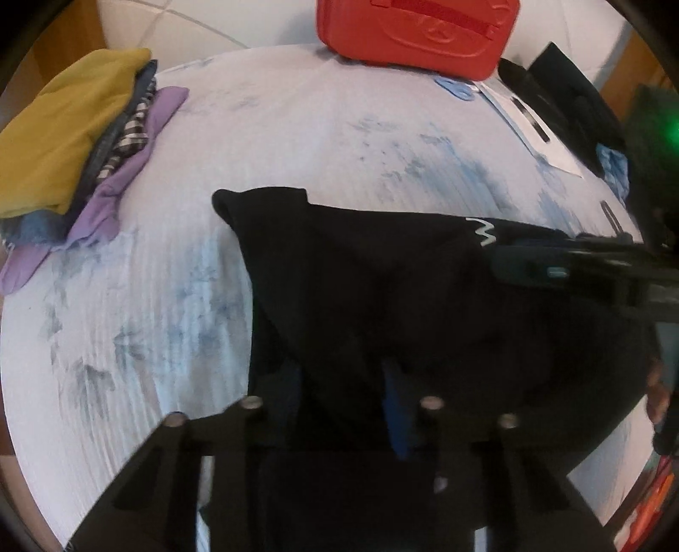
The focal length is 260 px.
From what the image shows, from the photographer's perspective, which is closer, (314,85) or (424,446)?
(424,446)

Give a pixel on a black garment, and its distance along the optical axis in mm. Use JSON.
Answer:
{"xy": [382, 276], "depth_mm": 134}

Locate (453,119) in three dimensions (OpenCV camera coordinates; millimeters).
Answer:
(134, -198, 241)

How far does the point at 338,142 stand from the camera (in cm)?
20.0

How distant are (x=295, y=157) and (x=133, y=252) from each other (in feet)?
0.479

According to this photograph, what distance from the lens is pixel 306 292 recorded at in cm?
12.1

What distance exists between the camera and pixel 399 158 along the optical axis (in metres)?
0.200

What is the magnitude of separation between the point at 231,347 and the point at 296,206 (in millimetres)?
86

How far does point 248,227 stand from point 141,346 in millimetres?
104

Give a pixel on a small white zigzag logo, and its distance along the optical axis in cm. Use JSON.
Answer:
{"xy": [484, 231], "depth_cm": 16.2}

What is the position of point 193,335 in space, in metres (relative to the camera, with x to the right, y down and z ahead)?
(-0.086, 0.028, 0.135)

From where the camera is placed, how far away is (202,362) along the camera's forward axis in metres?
0.130

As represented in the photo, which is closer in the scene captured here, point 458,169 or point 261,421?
point 261,421

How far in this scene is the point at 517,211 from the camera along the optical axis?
7.81 inches

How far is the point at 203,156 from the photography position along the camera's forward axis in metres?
0.184

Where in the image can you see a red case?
(416, 30)

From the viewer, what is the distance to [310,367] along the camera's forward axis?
0.361 ft

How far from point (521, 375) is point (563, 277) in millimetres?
73

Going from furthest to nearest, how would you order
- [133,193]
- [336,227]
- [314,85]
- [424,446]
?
[314,85], [133,193], [336,227], [424,446]

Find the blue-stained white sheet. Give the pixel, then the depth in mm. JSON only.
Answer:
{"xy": [296, 127], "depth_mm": 204}

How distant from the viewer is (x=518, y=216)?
7.73 inches
